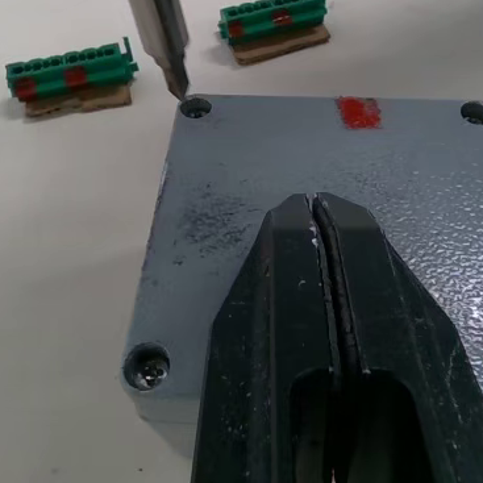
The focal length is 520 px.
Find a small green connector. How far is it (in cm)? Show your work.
Location: (300, 9)
Opposite edges: (218, 30), (325, 1)
Apparent size = √((325 - 218)² + (30 - 1)²) = 111 px
Actual size ≈ 4.8 cm
Distance from the camera = focal length · actual size / apparent size = 520 · 4.8 / 111 = 22.5 cm
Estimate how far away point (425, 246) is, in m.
0.10
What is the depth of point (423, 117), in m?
0.13
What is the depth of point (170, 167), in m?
0.12
